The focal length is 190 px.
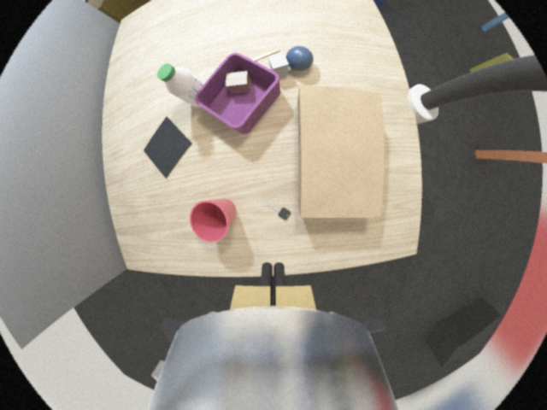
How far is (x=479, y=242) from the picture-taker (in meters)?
0.954

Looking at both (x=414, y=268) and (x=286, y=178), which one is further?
(x=414, y=268)

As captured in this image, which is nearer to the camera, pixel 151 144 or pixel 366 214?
pixel 366 214

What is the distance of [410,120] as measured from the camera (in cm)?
31.9

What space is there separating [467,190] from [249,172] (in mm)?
1659

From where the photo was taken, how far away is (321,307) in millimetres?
1166

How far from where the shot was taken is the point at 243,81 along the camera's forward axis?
0.982 ft

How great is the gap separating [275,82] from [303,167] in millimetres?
160

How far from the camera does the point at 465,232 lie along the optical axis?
0.960 m

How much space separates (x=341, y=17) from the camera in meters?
0.277

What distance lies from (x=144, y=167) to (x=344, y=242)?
20.40 inches

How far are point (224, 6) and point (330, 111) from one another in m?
0.451

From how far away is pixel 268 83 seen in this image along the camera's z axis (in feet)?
1.089

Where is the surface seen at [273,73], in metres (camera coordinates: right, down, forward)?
(0.001, -0.231, 0.272)

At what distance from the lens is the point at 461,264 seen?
1012mm

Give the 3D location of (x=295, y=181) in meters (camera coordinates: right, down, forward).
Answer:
(0.044, -0.047, 0.372)

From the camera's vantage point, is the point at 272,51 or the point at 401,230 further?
the point at 401,230

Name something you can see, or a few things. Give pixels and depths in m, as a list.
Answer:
- bottle (180, 83): 0.241 m
- box (340, 153): 0.276 m
- ball (299, 58): 0.273 m
- bin (239, 101): 0.345 m
- block (238, 82): 0.300 m
- cup (212, 219): 0.379 m
